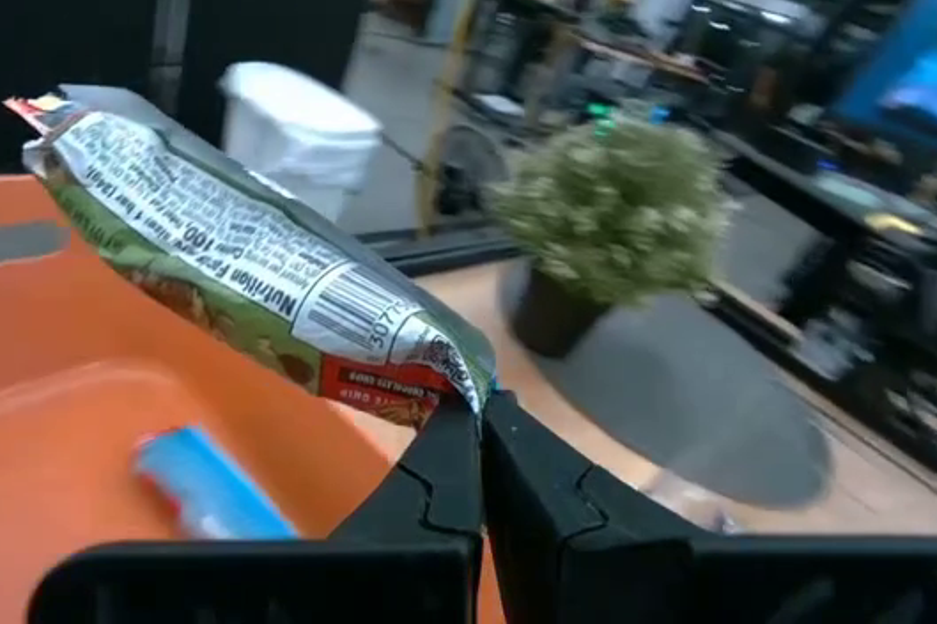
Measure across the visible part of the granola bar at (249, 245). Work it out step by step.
Actual size ≈ 3.2 cm
Endpoints: (199, 323), (284, 192)
Apparent size = √((284 - 199)² + (323 - 192)²) = 156 px
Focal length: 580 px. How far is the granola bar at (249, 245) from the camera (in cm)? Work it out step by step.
Depth = focal length × actual size / apparent size = 580 × 3.2 / 156 = 11.9 cm
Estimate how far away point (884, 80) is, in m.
1.03
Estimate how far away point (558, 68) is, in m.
4.53
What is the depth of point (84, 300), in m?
0.32
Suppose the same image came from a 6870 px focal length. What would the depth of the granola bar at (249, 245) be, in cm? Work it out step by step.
Depth = focal length × actual size / apparent size = 6870 × 3.2 / 156 = 140.9 cm
